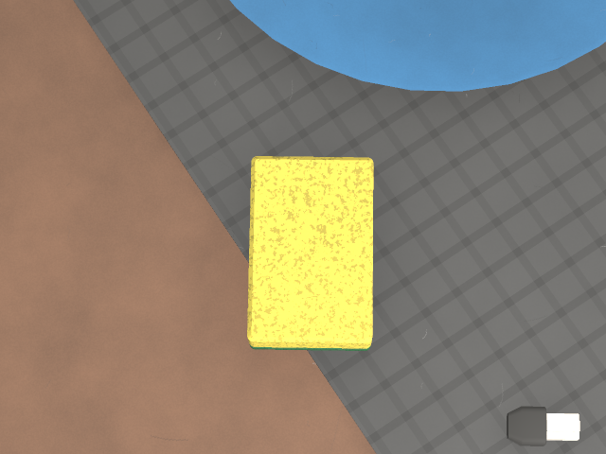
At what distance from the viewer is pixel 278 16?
2.536 ft

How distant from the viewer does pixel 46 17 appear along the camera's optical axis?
2.610 feet

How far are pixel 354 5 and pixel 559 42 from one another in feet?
0.327

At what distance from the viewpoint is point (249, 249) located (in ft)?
2.431

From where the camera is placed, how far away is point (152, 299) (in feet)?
2.503

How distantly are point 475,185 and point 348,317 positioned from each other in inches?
3.75

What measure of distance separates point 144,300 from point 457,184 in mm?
159

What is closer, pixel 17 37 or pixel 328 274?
pixel 328 274

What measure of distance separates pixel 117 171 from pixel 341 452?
0.172 metres

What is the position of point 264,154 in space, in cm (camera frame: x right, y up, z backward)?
(-1.8, 3.5, -77.6)

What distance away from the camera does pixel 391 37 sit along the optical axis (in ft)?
2.543

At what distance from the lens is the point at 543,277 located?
0.761m

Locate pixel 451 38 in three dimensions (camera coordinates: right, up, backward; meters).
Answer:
(0.071, 0.091, -0.775)

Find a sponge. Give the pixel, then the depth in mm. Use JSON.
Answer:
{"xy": [311, 253], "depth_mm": 738}

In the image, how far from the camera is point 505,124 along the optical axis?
77.8 cm

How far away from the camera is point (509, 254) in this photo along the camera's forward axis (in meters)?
0.764
